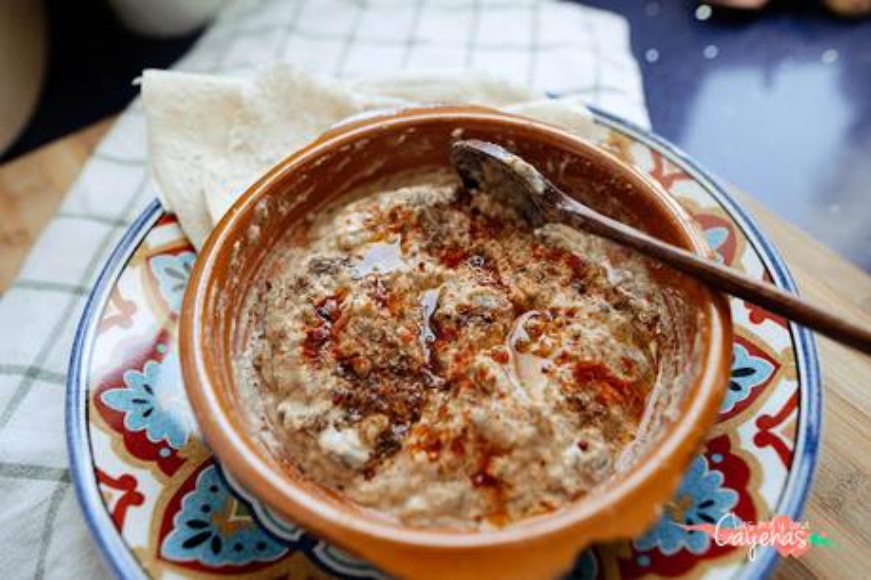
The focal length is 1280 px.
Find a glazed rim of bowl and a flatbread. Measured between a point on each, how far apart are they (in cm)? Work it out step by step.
Glazed rim of bowl: at (395, 531), depth ≈ 33.0 cm
Flatbread: at (287, 120), depth ≈ 47.0 cm
Gap in the image plane ≈ 13.3 cm
Depth gap = 47.0 − 33.0 = 14.0 cm
Total distance = √(gap in the image plane² + depth gap²) = √(13.3² + 14.0²) = 19.3 cm
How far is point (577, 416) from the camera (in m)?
0.365
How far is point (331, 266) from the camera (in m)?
0.402
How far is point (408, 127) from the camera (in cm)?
42.7
